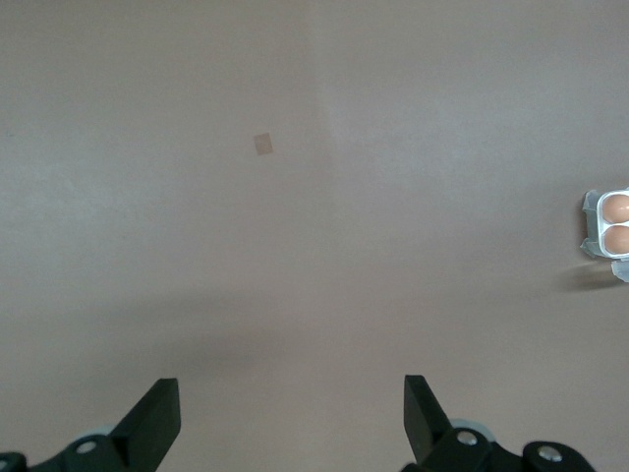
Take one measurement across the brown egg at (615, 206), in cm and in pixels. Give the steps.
Actual size ≈ 4.0 cm
Edge pixels: (615, 195), (615, 222)
Apparent size = 222 - 195 = 27 px
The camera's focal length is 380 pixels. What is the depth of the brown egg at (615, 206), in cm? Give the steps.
Distance from the camera = focal length × actual size / apparent size = 380 × 4.0 / 27 = 56.3 cm
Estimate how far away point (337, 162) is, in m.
0.568
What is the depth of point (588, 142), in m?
0.573
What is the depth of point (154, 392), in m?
0.141
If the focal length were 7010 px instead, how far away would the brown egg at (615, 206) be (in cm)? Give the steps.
Distance from the camera = focal length × actual size / apparent size = 7010 × 4.0 / 27 = 1038.5 cm
